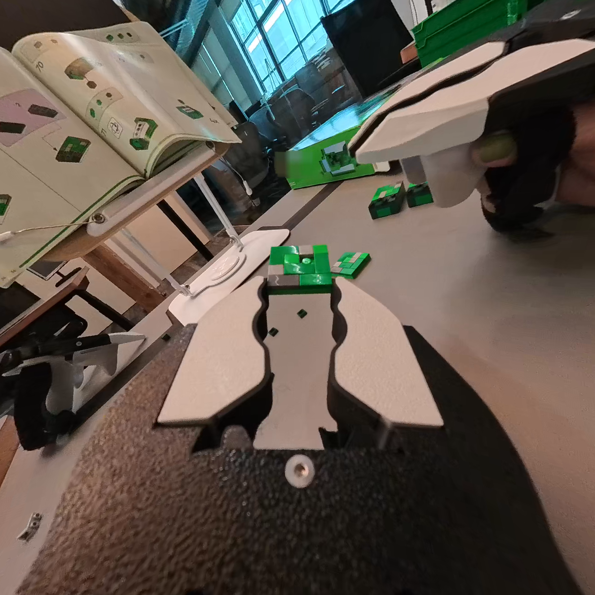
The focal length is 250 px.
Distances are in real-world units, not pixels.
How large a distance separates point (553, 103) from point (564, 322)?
10.3 cm

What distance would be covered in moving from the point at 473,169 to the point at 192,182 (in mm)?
4051

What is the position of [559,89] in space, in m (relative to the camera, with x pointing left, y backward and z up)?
(-0.100, -0.095, 0.079)

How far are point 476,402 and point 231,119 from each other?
1.644 feet

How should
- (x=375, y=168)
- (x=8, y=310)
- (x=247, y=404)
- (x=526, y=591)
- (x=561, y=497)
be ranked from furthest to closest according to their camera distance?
(x=8, y=310) → (x=375, y=168) → (x=561, y=497) → (x=247, y=404) → (x=526, y=591)

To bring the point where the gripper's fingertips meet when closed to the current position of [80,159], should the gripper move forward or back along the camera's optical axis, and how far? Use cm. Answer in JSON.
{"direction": "forward", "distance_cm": 13.2}

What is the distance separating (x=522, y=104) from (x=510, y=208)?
49 millimetres

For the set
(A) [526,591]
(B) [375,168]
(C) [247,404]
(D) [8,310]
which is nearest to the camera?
(A) [526,591]

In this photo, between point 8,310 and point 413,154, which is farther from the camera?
point 8,310

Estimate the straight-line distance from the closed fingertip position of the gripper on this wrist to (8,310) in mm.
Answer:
2779

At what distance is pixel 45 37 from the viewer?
0.278 metres

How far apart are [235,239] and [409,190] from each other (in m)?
0.312

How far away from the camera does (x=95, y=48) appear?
304 millimetres

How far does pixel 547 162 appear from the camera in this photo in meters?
0.114

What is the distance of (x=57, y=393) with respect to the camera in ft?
1.072

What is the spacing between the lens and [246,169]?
9.917 ft

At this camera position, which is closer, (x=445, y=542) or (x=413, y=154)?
(x=445, y=542)

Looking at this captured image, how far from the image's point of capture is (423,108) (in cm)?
11.5

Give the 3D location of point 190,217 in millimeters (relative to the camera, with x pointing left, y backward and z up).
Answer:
(1526, -3547, 1138)

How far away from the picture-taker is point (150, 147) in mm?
293

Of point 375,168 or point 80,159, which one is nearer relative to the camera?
point 80,159

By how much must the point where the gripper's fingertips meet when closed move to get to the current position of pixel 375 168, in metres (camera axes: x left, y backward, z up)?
(-0.122, -0.251, 0.195)

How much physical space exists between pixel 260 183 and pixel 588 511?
10.417 feet

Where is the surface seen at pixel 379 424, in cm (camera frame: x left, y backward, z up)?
(-2.1, -6.3, -3.2)

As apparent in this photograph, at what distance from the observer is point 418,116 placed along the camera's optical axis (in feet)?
0.375

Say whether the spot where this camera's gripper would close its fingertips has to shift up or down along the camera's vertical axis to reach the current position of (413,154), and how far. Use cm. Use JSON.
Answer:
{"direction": "up", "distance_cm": 6.1}

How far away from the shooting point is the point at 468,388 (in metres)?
0.071
